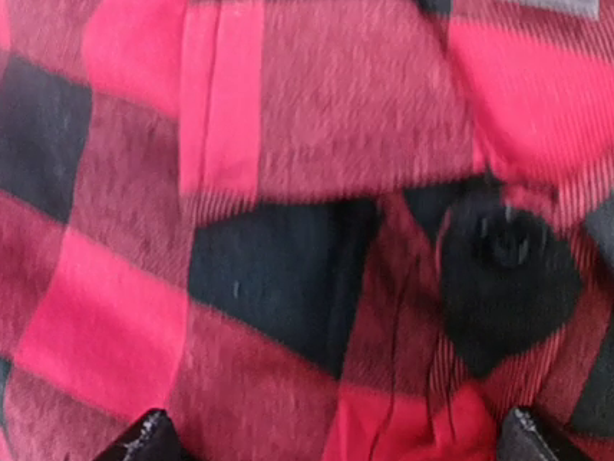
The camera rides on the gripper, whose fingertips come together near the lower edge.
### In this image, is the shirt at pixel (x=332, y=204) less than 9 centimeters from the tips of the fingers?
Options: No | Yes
Yes

